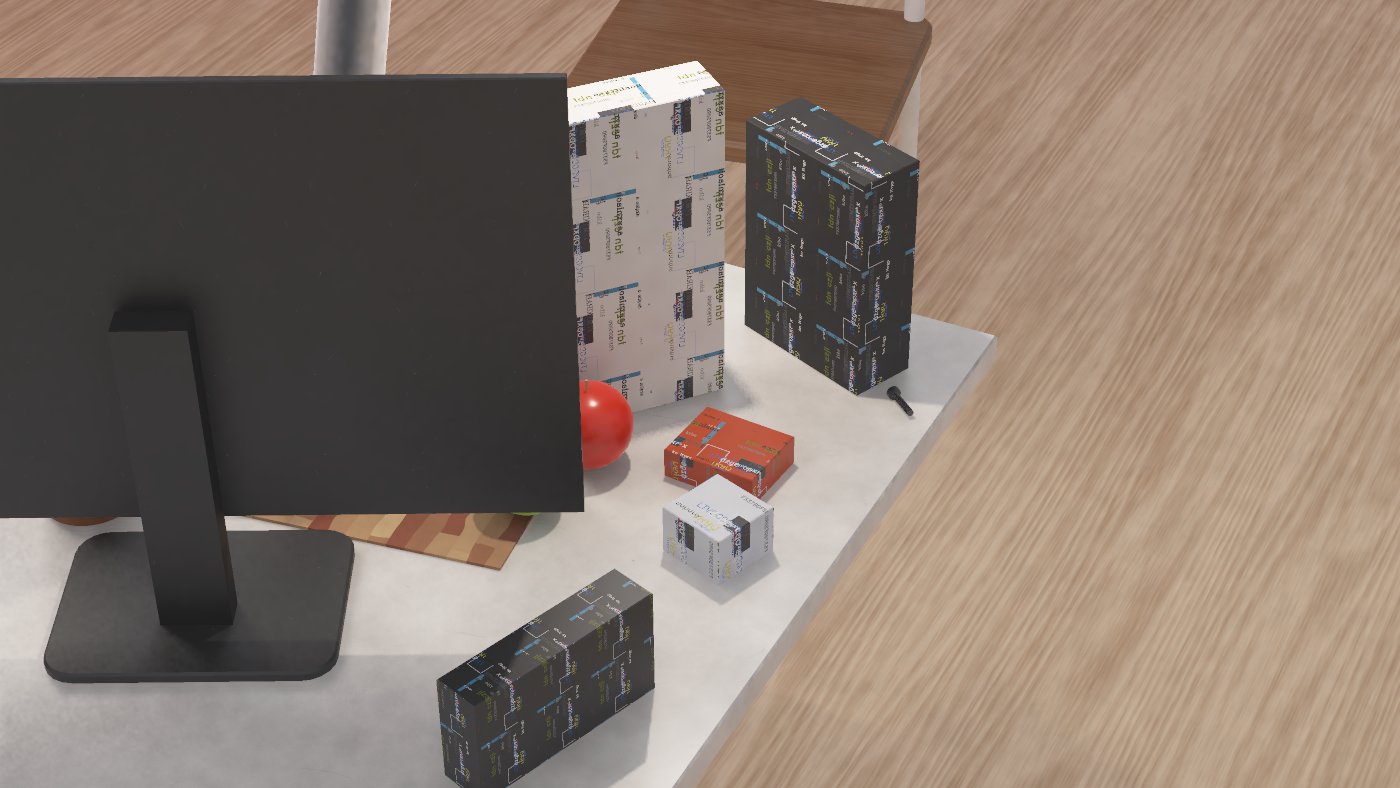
**What's the distance to the surface at (144, 561) from the camera position? A rough figure will do.**
1.9 m

**please estimate depth for the monitor seen at (275, 342)
A rough figure will do.**
1.7 m

**What's the distance to the surface at (766, 232) from the camera position? A rough figure will do.**
2.1 m

**Less than 1 m between the lens and the box seen at (547, 683)?**
no

**Answer this for the image: the bolt seen at (896, 396) closer to the camera than the surface at (270, 473)?**
no

**Could you estimate how far the surface at (429, 486) is from the camera? A rough figure will do.**
1.8 m

**What is the true 3D distance from the surface at (270, 473) to the bolt seen at (896, 396)? A rough figure will do.**
0.6 m

